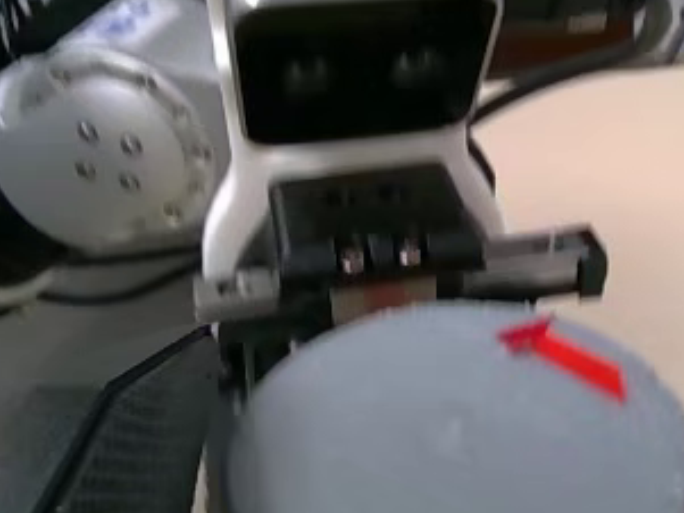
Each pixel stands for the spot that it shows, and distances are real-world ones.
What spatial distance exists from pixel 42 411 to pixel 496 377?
0.150ft

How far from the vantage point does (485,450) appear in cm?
8.8

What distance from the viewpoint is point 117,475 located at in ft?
0.25

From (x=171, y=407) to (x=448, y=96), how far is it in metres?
0.09

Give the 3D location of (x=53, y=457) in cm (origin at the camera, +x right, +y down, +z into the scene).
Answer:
(-2.2, 1.5, 7.0)

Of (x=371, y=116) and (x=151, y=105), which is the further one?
(x=151, y=105)

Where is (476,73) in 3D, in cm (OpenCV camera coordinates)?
(2.3, -3.1, 15.2)

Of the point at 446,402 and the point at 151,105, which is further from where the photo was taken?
the point at 151,105

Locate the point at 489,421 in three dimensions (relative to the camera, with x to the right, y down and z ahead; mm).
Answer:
(15, 17, 91)

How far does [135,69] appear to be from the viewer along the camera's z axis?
0.25 meters

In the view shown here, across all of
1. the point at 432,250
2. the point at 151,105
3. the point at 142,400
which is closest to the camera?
the point at 142,400

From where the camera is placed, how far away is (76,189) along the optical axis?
26.8cm

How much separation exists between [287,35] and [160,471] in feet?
0.25

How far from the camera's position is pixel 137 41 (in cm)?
25.6

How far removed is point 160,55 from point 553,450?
195mm

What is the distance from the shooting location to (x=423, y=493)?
3.34 inches

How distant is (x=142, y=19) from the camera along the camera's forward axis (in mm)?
262

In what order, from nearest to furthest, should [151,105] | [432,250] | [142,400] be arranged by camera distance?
[142,400], [432,250], [151,105]

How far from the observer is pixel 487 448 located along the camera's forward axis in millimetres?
88

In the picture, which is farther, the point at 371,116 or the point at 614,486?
the point at 371,116

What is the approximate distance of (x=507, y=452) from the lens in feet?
0.29

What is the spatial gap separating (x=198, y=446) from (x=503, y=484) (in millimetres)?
33

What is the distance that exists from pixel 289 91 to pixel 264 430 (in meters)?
0.07
